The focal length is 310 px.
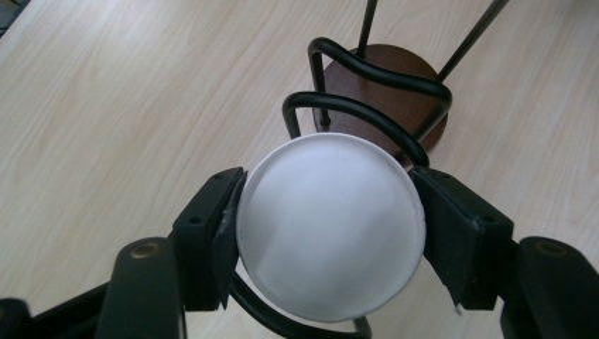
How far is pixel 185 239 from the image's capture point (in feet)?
0.225

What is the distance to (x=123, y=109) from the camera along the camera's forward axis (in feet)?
0.901

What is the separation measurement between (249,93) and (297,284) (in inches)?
8.37

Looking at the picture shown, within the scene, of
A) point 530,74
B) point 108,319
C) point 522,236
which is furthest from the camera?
point 530,74

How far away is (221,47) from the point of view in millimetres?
278

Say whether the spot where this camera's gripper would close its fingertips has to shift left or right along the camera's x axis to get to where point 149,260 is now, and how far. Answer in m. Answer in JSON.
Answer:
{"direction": "left", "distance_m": 0.040}

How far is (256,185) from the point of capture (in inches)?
3.48

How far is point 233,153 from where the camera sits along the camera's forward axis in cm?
25.8

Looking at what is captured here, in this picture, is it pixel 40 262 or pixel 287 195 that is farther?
pixel 40 262

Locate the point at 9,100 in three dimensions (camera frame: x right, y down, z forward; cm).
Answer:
(-27.3, -6.5, 28.6)

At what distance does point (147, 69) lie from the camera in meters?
0.280

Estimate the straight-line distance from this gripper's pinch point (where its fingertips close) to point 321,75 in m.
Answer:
0.083

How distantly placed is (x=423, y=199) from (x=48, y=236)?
30.4 centimetres

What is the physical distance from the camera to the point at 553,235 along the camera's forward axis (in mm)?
225

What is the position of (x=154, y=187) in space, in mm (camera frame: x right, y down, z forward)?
(-123, 15, 258)

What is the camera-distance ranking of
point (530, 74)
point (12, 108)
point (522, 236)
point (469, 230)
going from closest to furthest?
point (469, 230) → point (522, 236) → point (530, 74) → point (12, 108)

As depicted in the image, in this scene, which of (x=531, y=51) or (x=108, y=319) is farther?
(x=531, y=51)

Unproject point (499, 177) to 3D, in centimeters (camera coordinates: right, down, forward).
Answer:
(15.5, 0.6, 23.6)

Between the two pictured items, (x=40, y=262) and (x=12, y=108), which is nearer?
(x=40, y=262)

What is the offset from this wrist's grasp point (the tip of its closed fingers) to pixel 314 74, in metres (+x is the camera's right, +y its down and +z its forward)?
(-0.002, -0.060, 0.054)

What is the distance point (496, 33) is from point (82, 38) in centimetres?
37.9

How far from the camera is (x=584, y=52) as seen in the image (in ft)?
0.816

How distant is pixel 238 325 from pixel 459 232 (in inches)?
8.21

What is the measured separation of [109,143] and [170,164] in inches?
2.42

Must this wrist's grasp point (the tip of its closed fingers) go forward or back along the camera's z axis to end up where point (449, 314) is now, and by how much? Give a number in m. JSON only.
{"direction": "forward", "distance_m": 0.107}

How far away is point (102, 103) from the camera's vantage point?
0.910 ft

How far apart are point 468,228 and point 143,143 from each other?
0.266m
